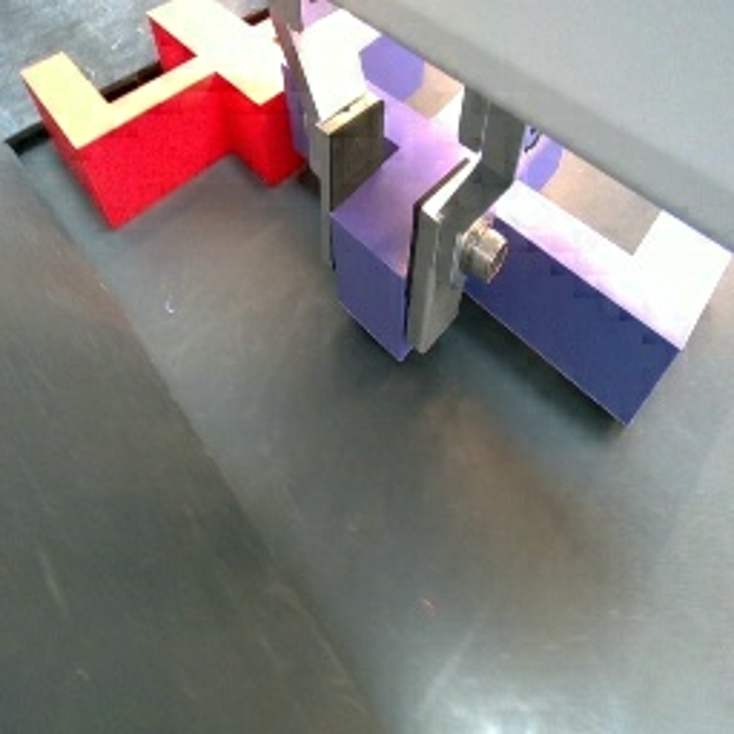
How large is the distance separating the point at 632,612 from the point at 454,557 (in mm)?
46

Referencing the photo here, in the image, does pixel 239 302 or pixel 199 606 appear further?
pixel 239 302

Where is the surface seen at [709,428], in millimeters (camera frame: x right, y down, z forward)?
(111, 14, 140)

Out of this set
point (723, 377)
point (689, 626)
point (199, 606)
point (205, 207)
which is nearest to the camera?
point (199, 606)

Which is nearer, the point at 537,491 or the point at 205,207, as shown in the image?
the point at 537,491

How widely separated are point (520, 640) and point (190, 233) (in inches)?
6.60

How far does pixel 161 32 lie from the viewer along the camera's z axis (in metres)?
0.224

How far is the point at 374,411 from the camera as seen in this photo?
147mm

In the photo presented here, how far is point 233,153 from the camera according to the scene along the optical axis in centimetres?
21.8

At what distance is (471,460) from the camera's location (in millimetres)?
138

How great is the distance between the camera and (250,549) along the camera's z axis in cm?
11.3

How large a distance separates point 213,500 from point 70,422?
37 mm

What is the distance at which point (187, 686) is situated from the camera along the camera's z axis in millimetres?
78

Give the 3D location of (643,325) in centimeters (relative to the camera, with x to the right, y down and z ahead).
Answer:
(7.9, -0.9, 12.3)

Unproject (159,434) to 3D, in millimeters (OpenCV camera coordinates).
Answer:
(-55, 13, 124)

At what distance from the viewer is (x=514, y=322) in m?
0.152

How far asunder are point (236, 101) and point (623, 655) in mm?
203

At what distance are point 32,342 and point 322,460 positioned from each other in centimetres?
8.3

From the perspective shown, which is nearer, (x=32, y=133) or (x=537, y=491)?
(x=537, y=491)

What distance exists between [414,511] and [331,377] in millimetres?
45

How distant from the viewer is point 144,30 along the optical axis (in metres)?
0.246

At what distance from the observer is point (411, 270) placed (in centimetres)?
13.6

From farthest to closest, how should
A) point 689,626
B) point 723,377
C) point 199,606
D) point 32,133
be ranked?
point 32,133, point 723,377, point 689,626, point 199,606
